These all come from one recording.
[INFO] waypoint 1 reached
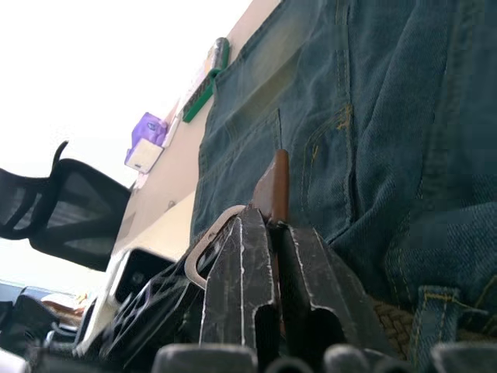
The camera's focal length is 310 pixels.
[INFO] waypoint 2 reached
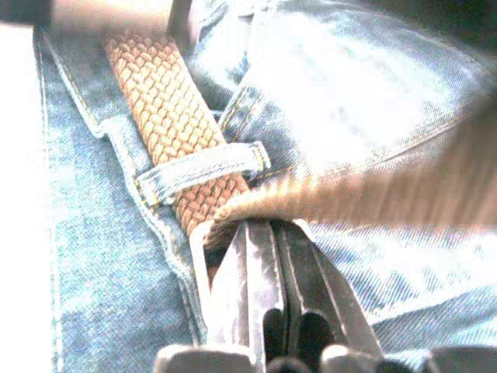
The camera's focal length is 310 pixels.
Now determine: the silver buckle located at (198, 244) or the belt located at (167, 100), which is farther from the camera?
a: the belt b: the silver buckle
a
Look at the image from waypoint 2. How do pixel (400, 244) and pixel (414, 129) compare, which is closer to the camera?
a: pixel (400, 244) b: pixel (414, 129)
a
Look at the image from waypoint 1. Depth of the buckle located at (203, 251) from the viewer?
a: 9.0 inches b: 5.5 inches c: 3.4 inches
b
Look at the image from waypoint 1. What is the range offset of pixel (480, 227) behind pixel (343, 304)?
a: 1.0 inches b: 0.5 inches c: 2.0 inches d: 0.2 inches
c
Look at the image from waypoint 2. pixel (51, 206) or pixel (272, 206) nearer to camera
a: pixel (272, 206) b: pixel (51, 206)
a
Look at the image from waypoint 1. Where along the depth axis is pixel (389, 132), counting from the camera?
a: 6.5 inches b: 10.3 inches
a
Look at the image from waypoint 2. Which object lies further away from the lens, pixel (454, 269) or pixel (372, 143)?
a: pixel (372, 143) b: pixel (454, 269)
a
